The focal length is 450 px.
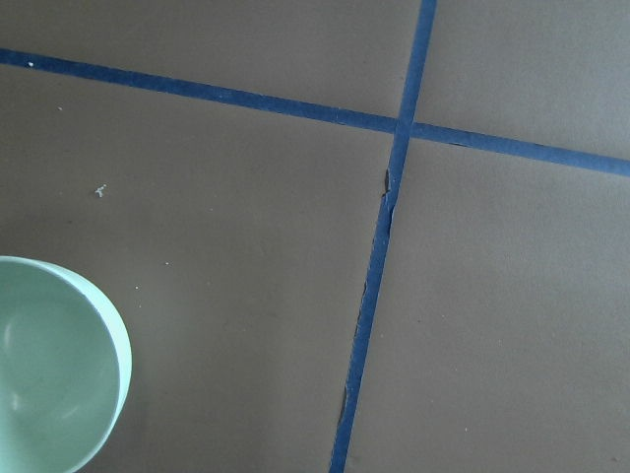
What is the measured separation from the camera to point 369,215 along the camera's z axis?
301mm

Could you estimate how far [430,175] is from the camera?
0.298m

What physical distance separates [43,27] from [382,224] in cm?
25.9

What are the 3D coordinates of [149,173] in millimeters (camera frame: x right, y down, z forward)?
(-111, -41, 303)

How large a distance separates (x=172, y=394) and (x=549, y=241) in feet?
0.896

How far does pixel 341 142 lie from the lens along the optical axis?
0.298m

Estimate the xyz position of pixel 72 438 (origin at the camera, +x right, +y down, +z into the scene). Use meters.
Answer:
(-0.152, 0.127, 0.283)

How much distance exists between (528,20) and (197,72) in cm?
21.6

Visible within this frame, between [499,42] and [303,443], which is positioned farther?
[303,443]

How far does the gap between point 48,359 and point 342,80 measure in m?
0.267

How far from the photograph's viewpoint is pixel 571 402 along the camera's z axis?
305 mm

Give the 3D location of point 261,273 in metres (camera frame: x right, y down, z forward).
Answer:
(-0.037, 0.026, 0.305)

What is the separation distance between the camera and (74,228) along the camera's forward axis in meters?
0.307

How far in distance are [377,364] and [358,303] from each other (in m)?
0.043

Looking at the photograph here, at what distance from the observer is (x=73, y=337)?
30.1 centimetres

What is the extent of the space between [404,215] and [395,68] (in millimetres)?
95

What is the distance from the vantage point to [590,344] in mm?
302

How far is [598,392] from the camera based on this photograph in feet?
0.996

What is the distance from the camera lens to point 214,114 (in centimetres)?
30.0
